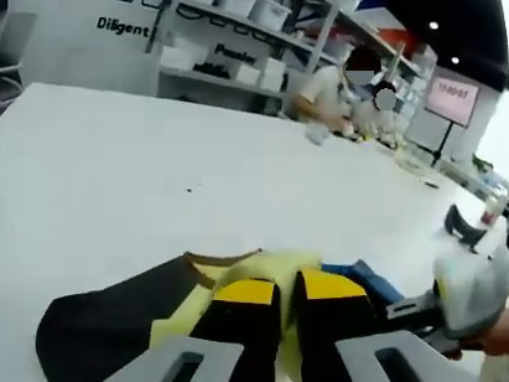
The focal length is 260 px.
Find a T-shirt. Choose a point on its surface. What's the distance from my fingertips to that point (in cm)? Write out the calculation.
Where the fingertips would meet: at (283, 257), depth ≈ 12.4 cm
T-shirt: at (325, 91), depth ≈ 173.8 cm
Forward = object depth − fingertip depth = 173.8 − 12.4 = 161.4 cm
Right of the fingertips ≈ 25.2 cm
Down from the fingertips ≈ -49.2 cm
Distance = √(forward² + right² + down²) = √(161.4² + 25.2² + (-49.2)²) = 170.6 cm
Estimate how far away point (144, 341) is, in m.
0.179
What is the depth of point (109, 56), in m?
0.793
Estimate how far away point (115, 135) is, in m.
0.526
